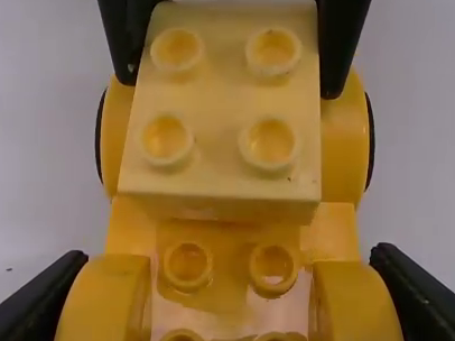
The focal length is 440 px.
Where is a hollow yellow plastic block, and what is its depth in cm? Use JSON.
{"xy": [223, 146], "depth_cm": 7.6}
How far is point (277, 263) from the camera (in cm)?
8.3
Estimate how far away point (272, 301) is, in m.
0.08
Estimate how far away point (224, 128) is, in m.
0.08
